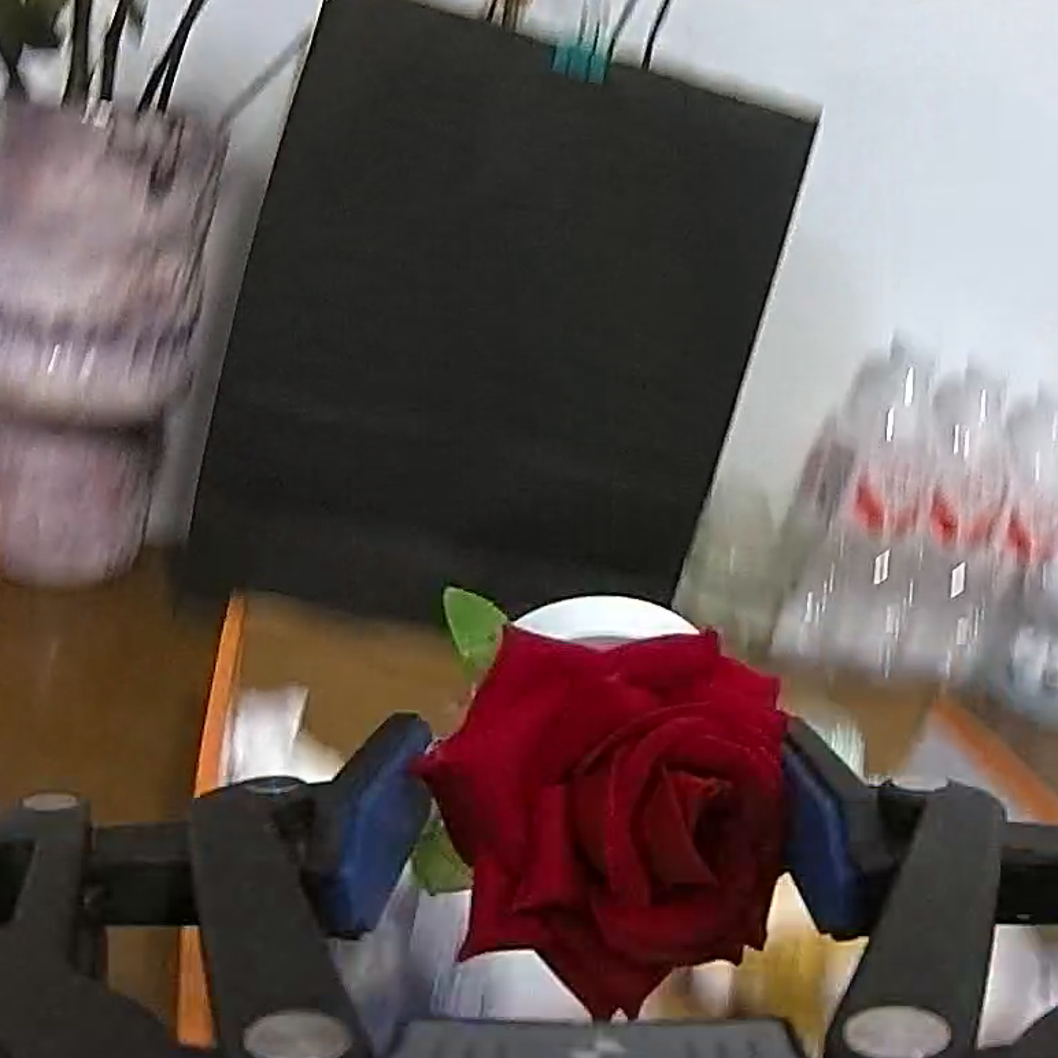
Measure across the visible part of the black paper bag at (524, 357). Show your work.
Actual size ~ 25.0 cm
Endpoints: (243, 275), (729, 418)
Size in the image = sqrt((729 - 243)**2 + (418 - 275)**2) = 507 px
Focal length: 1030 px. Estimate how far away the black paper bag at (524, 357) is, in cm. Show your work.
Distance from the camera = focal length * actual size / size in the image = 1030 * 25.0 / 507 = 50.8 cm
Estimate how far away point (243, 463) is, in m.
0.478
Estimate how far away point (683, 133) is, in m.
0.480
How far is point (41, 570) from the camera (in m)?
0.475
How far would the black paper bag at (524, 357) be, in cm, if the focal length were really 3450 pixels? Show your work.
Distance from the camera = focal length * actual size / size in the image = 3450 * 25.0 / 507 = 170.1 cm
